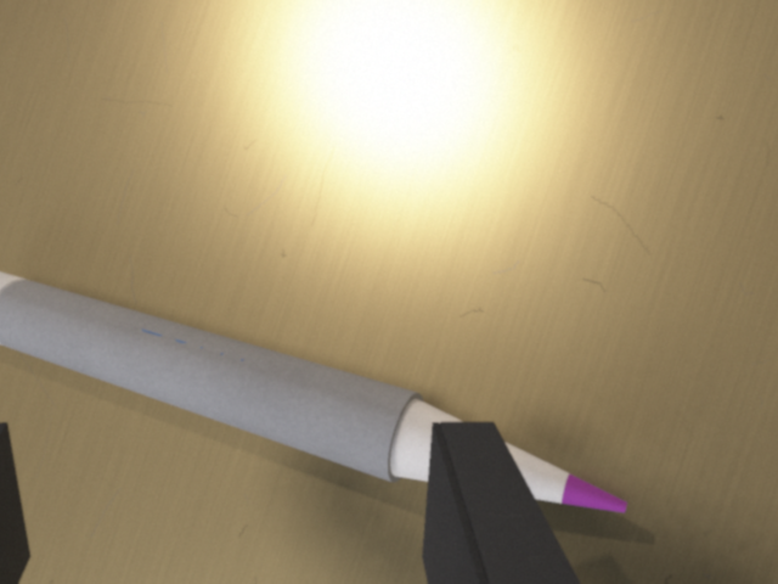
Straight-line range from the fingertips to the marker: 3 centimeters.
The side of the gripper that the spot at 404,46 is on is the right.
The arm's lateral step to align the jaws with the spot at 424,202 is 3 centimeters to the right.
In the tool frame, the spot at 242,343 is offset from the fingertips by 0 centimeters to the right, 0 centimeters up and 4 centimeters forward.
The approach-axis offset between the TCP and the spot at 404,46 is 7 centimeters.
The gripper's remaining advance to be level with the spot at 424,202 is 5 centimeters.
Looking through the wrist camera, the vertical separation between the gripper's forward line and the spot at 404,46 is 5 centimeters up.
